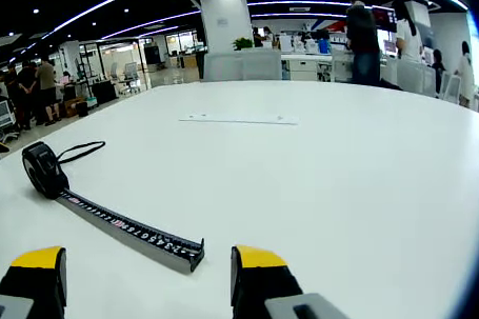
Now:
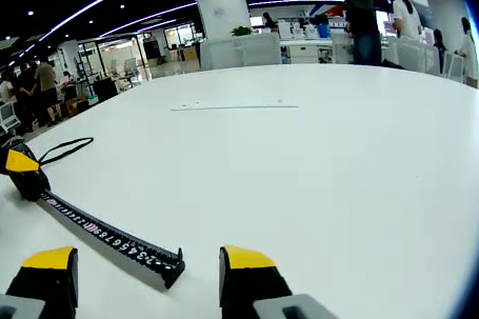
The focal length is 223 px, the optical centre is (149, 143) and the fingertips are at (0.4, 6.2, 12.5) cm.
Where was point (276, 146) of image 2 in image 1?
[277, 159]
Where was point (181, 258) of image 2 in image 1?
[202, 247]
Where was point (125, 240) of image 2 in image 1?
[152, 234]
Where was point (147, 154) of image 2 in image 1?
[160, 160]
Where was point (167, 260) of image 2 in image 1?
[191, 248]
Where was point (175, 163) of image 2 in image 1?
[187, 170]
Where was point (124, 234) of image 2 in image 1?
[151, 228]
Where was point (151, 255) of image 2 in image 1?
[176, 245]
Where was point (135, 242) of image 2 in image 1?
[161, 235]
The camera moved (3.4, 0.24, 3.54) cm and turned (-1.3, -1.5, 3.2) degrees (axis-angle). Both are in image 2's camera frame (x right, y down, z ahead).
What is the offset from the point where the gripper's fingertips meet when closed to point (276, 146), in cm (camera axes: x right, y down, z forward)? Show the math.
In image 1: (277, 159)
Lens distortion: too large to triangulate
Estimated depth ≈ 26.5 cm
Right of the camera ≈ 17.0 cm
Down from the camera ≈ 0.4 cm
From the fingertips = (right, down, depth) − fingertips = (17.0, 0.4, 26.5) − (0.4, 6.2, 12.5) = (16.6, -5.8, 14.0) cm
Would the fingertips close on that exact spot? no
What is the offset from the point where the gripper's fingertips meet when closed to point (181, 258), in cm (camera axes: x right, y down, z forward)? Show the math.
In image 1: (202, 247)
Lens distortion: too large to triangulate
Estimated depth ≈ 14.3 cm
Right of the camera ≈ 2.3 cm
Down from the camera ≈ 8.2 cm
From the fingertips = (right, down, depth) − fingertips = (2.3, 8.2, 14.3) − (0.4, 6.2, 12.5) = (1.9, 2.0, 1.8) cm
Would the fingertips close on that exact spot? no
